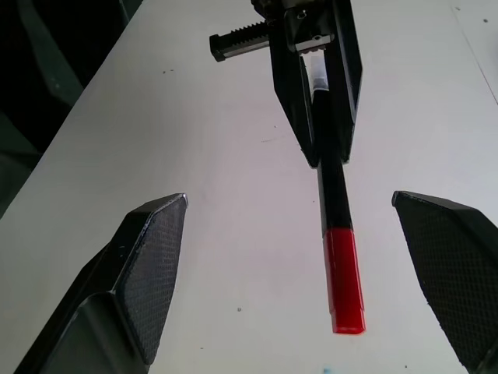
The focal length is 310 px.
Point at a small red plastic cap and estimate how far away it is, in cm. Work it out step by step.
Pixel: (339, 248)
Endpoints: (338, 228), (349, 334)
Size in the image = sqrt((349 - 338)^2 + (334 - 228)^2) = 107 px
True size ≈ 3.6 cm
Depth = focal length * true size / size in the image = 310 * 3.6 / 107 = 10.4 cm
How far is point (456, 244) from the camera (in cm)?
7.1
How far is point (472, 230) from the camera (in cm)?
6.7
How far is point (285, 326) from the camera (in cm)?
16.5
